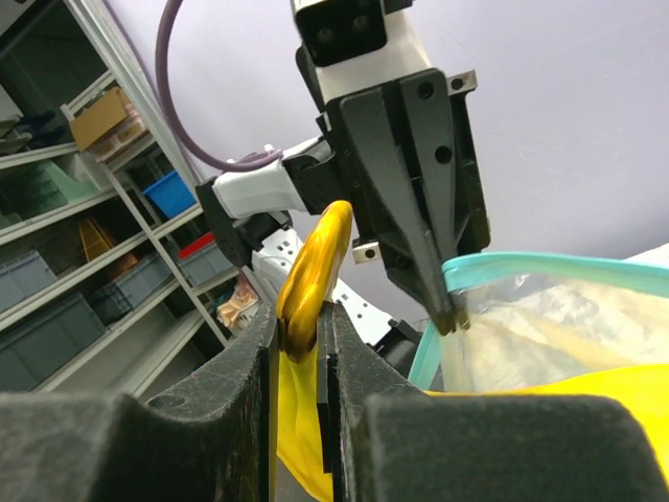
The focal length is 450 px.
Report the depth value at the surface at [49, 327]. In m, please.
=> The depth is 1.881 m.
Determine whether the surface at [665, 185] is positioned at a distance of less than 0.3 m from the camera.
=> Nope
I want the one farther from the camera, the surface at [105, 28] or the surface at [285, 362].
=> Looks like the surface at [105, 28].
